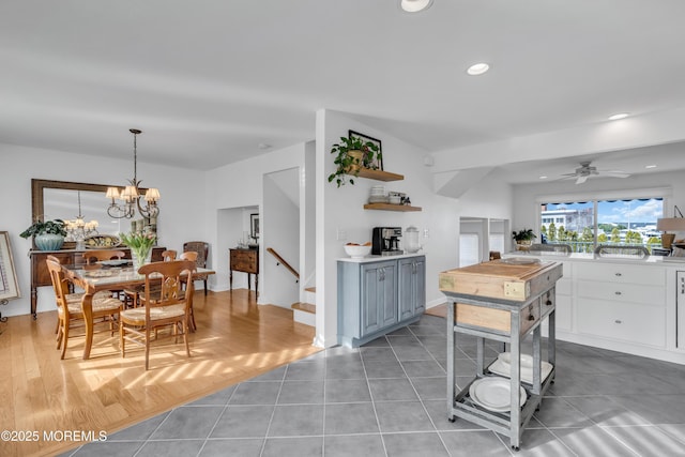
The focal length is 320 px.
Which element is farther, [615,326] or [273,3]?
[615,326]

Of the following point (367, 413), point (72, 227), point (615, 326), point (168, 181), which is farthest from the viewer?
point (168, 181)

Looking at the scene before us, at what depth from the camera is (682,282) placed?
285 cm

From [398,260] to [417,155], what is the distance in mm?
1865

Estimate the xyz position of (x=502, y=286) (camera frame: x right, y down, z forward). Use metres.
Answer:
(0.86, 0.31, 1.71)

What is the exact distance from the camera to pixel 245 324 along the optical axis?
4086 mm

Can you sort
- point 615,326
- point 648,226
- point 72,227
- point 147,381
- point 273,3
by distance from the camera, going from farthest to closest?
1. point 648,226
2. point 72,227
3. point 615,326
4. point 147,381
5. point 273,3

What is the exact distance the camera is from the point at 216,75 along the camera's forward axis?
2.54 metres

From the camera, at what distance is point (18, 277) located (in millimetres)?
4555

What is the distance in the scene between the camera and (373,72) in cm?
249

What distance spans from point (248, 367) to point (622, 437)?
8.69 feet

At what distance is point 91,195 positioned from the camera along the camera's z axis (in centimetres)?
513

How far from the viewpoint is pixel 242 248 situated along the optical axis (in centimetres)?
592

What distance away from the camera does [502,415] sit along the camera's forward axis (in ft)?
6.32

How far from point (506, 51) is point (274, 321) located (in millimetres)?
3773

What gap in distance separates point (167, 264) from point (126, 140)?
250 cm

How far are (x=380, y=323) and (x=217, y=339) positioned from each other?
1806 mm

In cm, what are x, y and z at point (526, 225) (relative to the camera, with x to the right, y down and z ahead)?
(497, -9, 866)

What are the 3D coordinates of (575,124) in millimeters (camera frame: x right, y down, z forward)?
(2673, -1192, 3674)

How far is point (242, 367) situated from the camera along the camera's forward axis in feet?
9.31

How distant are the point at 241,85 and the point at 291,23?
3.32ft

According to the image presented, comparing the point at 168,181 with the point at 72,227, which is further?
the point at 168,181

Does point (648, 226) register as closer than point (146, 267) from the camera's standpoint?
No
